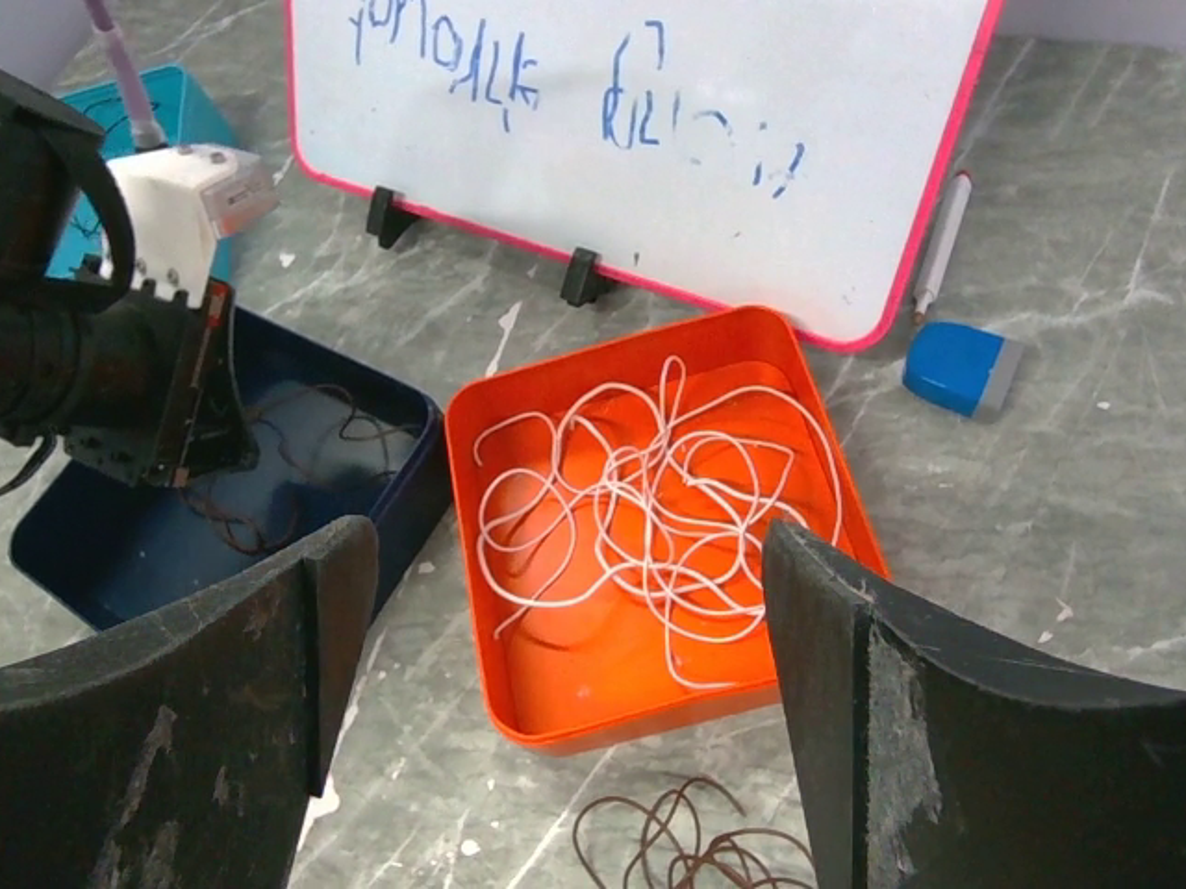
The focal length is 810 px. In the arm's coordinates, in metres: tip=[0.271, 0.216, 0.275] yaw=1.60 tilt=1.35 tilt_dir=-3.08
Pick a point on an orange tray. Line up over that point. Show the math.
Orange tray: pixel (580, 686)
Going straight down, the gripper lands at: (677, 724)
Offset right in the image ≈ -0.049 m
Offset up in the image ≈ 0.023 m
Image right, in the arm's axes = (cos(yaw), sin(yaw)) = (cos(1.60), sin(1.60)) = (-0.029, 1.000)
Image up, in the arm's axes = (-sin(yaw), cos(yaw)) = (-1.000, -0.029)
Move = offset right * image right + offset up * image up = -0.049 * (-0.029, 1.000) + 0.023 * (-1.000, -0.029) = (-0.022, -0.050) m
New position = tip + move = (0.271, 0.216) + (-0.022, -0.050) = (0.249, 0.166) m
Length of the move = sqrt((-0.022)^2 + (-0.050)^2) = 0.055 m
Already lined up (within 0.02 m)? 0.055 >= 0.02, so no
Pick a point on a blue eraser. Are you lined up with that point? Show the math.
Blue eraser: pixel (962, 360)
Going straight down, the gripper lands at: (677, 724)
Offset right in the image ≈ 0.155 m
Offset up in the image ≈ 0.178 m
Image right, in the arm's axes = (cos(yaw), sin(yaw)) = (cos(1.60), sin(1.60)) = (-0.029, 1.000)
Image up, in the arm's axes = (-sin(yaw), cos(yaw)) = (-1.000, -0.029)
Move = offset right * image right + offset up * image up = 0.155 * (-0.029, 1.000) + 0.178 * (-1.000, -0.029) = (-0.182, 0.150) m
New position = tip + move = (0.271, 0.216) + (-0.182, 0.150) = (0.089, 0.366) m
Length of the move = sqrt((-0.182)^2 + 0.150^2) = 0.236 m
Lined up (within 0.02 m)? 0.236 >= 0.02, so no
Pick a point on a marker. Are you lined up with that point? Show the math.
Marker: pixel (946, 249)
Going straight down, the gripper lands at: (677, 724)
Offset right in the image ≈ 0.166 m
Offset up in the image ≈ 0.260 m
Image right, in the arm's axes = (cos(yaw), sin(yaw)) = (cos(1.60), sin(1.60)) = (-0.029, 1.000)
Image up, in the arm's axes = (-sin(yaw), cos(yaw)) = (-1.000, -0.029)
Move = offset right * image right + offset up * image up = 0.166 * (-0.029, 1.000) + 0.260 * (-1.000, -0.029) = (-0.265, 0.158) m
New position = tip + move = (0.271, 0.216) + (-0.265, 0.158) = (0.006, 0.374) m
Length of the move = sqrt((-0.265)^2 + 0.158^2) = 0.309 m
Lined up (within 0.02 m)? 0.309 >= 0.02, so no
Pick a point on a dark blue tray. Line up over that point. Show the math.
Dark blue tray: pixel (117, 547)
Going straight down, the gripper lands at: (677, 724)
Offset right in the image ≈ -0.332 m
Offset up in the image ≈ 0.113 m
Image right, in the arm's axes = (cos(yaw), sin(yaw)) = (cos(1.60), sin(1.60)) = (-0.029, 1.000)
Image up, in the arm's axes = (-sin(yaw), cos(yaw)) = (-1.000, -0.029)
Move = offset right * image right + offset up * image up = -0.332 * (-0.029, 1.000) + 0.113 * (-1.000, -0.029) = (-0.103, -0.335) m
New position = tip + move = (0.271, 0.216) + (-0.103, -0.335) = (0.168, -0.119) m
Length of the move = sqrt((-0.103)^2 + (-0.335)^2) = 0.350 m
Already lined up (within 0.02 m)? 0.350 >= 0.02, so no
